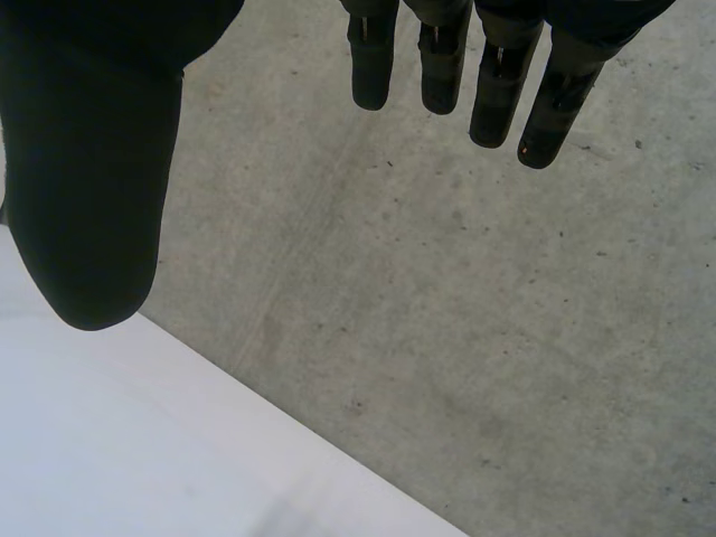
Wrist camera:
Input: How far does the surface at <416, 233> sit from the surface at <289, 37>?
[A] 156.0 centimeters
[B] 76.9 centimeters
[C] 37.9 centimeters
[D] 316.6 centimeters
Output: [C]
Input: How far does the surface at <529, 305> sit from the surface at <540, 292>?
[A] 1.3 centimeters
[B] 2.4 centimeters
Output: [B]
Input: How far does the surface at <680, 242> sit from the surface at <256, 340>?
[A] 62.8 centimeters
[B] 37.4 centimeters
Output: [A]
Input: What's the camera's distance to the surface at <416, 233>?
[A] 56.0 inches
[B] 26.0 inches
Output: [B]
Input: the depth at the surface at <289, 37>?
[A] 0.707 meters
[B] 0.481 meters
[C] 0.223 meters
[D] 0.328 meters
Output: [A]
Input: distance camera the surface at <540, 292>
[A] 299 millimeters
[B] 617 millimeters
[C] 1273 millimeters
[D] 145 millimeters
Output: [B]
